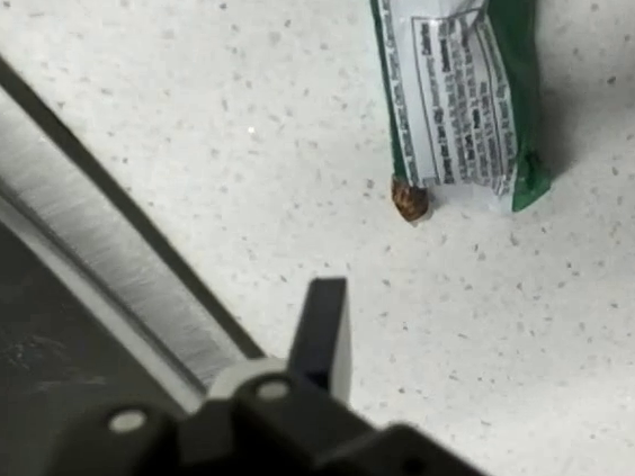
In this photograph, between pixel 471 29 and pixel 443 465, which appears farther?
pixel 471 29

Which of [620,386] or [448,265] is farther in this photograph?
[620,386]

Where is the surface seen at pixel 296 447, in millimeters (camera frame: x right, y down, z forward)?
(-2, 25, 101)

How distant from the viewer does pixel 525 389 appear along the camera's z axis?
312 mm

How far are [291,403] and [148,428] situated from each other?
1.8cm

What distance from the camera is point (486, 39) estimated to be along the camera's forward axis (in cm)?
20.6

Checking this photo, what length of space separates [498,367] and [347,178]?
0.325ft

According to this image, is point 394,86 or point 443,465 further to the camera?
point 394,86

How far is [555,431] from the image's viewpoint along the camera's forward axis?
1.063ft

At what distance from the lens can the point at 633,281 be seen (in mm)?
275

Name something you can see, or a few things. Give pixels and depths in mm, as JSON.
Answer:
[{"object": "green-wrapped bar", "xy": [443, 8], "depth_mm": 198}, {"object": "steel sink", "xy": [27, 144], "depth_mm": 273}]

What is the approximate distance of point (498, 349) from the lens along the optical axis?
0.989 feet

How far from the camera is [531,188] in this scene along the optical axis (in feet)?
0.790

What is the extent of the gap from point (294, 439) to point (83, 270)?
21.9 cm

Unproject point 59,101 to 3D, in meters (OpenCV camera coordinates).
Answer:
(-0.079, -0.042, 0.264)

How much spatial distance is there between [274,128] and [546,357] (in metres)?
0.133

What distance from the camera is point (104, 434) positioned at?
0.108 metres

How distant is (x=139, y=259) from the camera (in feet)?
0.969
